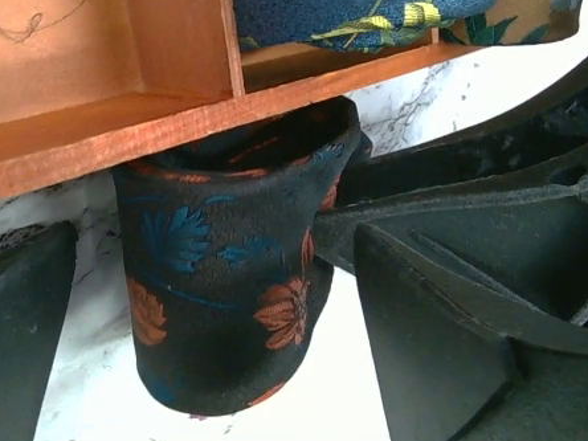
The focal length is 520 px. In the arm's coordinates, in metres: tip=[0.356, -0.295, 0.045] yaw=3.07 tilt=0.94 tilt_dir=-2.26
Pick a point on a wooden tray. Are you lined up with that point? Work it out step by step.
Wooden tray: pixel (21, 4)
Going straight down, the gripper lands at: (212, 236)
Offset right in the picture ≈ -0.043 m
Offset up in the picture ≈ 0.063 m
Picture right, in the arm's axes = (cos(yaw), sin(yaw)) = (cos(3.07), sin(3.07)) = (-0.997, 0.072)
Picture up, in the arm's axes = (-sin(yaw), cos(yaw)) = (-0.072, -0.997)
Move = offset right × picture right + offset up × picture up = -0.043 × (-0.997, 0.072) + 0.063 × (-0.072, -0.997) = (0.038, -0.066) m
Target = tip + move = (0.356, -0.295) + (0.038, -0.066) = (0.394, -0.361) m
Distance to move = √(0.038² + (-0.066)²) = 0.076 m
Lined up (within 0.02 m)? 0.076 ≥ 0.02, so no
